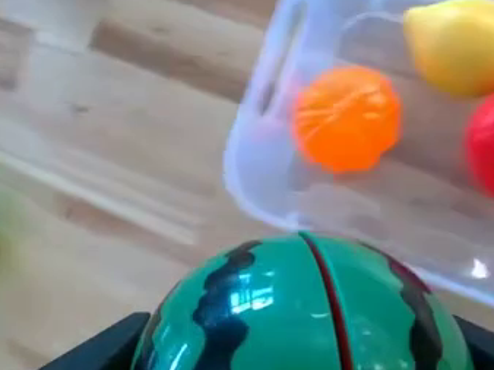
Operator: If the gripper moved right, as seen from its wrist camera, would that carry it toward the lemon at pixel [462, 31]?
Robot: Yes.
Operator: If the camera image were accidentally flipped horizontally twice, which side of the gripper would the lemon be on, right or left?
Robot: Right.
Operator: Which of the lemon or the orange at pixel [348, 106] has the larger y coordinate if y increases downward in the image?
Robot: The orange.
